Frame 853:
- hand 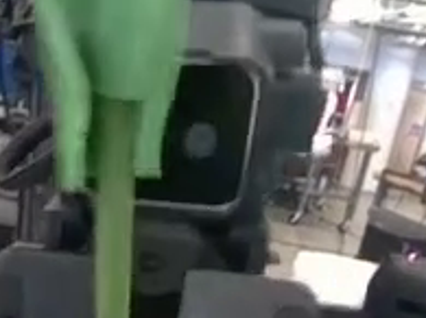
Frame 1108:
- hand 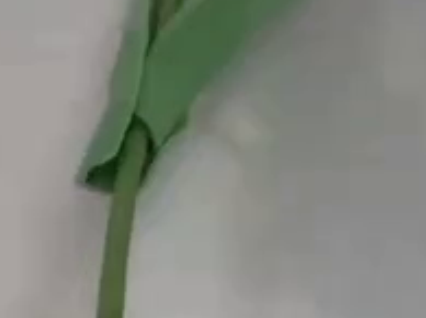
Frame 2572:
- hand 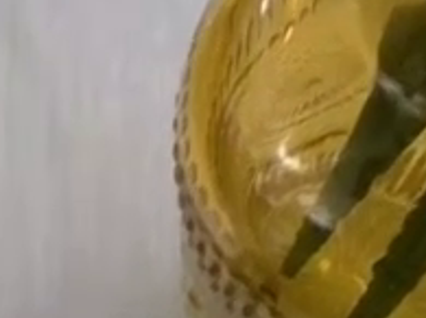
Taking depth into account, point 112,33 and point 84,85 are 0.018 m apart.
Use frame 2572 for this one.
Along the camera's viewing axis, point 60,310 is 0.170 m out.
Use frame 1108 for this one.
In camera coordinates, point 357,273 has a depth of 0.154 m.
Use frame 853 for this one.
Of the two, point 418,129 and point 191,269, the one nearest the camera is point 191,269.
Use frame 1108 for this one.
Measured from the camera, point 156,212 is 0.150 m away.
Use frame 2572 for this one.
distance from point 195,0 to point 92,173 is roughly 0.060 m
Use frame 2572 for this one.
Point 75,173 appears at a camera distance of 0.187 m.
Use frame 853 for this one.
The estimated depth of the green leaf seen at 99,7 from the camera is 0.094 m.
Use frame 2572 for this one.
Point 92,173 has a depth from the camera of 0.187 m.
